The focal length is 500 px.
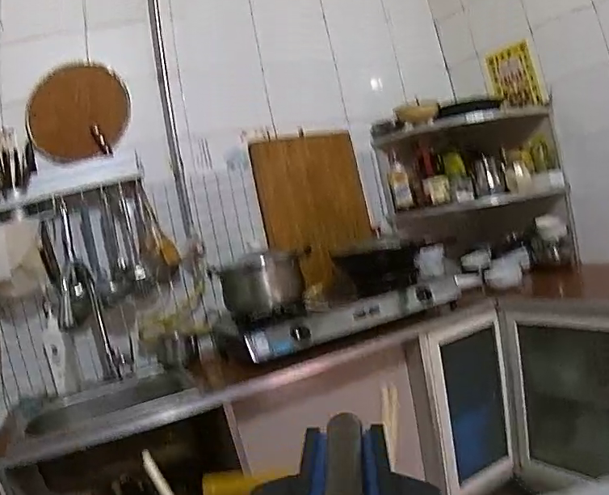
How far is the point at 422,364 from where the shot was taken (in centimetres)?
137.5

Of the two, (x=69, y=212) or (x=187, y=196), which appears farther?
(x=187, y=196)

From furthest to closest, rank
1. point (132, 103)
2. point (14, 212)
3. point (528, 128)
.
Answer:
point (528, 128) > point (132, 103) > point (14, 212)

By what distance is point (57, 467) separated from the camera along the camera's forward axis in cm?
103.0

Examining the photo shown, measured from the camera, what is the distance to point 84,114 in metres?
1.556

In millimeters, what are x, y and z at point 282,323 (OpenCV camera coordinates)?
(-59, 199, 1300)

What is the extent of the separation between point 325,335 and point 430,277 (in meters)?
0.542

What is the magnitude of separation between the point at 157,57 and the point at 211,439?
1.321 meters

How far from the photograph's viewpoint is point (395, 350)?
1.380 m

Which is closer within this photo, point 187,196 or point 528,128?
point 187,196

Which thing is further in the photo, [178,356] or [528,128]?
[528,128]

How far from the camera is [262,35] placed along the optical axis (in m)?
1.882

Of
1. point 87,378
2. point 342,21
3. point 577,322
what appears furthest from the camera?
point 342,21

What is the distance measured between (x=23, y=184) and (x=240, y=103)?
836 millimetres

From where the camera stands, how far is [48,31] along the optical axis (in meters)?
1.525

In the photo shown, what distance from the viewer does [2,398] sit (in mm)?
1387

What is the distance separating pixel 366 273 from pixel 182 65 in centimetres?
101.6

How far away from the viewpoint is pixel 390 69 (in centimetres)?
213.0

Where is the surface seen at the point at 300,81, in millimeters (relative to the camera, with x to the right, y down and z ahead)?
(-25, -670, 1933)

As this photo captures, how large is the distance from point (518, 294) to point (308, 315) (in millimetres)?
694

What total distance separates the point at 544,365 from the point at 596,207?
2.360 ft

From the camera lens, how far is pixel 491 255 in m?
2.040

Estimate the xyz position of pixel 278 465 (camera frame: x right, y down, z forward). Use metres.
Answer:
(-0.074, 0.557, 1.197)
